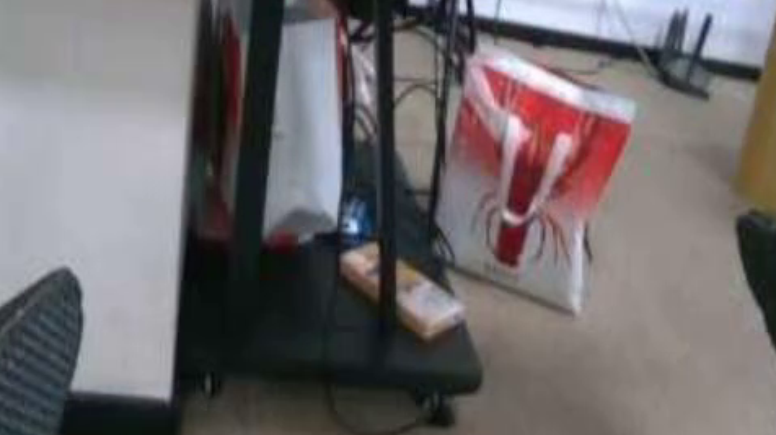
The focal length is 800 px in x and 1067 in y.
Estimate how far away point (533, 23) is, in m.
3.064
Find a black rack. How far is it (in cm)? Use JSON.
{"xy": [264, 313], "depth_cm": 109.5}
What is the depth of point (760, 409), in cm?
129.3
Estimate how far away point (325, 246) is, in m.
1.265
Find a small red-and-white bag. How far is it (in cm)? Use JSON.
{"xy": [542, 137], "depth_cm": 135.3}
